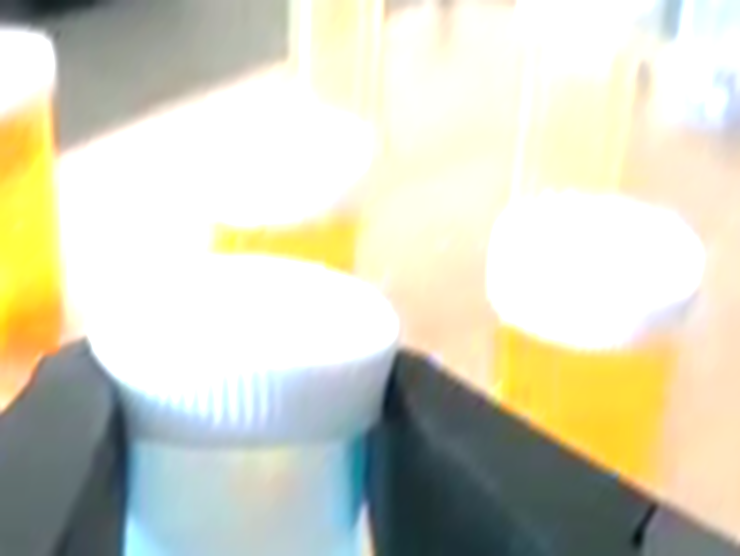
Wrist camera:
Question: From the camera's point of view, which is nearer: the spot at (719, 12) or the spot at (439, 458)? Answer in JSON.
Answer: {"result": "spot at (439, 458)"}

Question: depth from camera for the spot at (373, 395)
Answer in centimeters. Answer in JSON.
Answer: {"result_cm": 10.0}

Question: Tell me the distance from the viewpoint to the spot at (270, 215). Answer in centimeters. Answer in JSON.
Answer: {"result_cm": 18.3}

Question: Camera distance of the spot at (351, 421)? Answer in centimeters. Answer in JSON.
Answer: {"result_cm": 9.8}

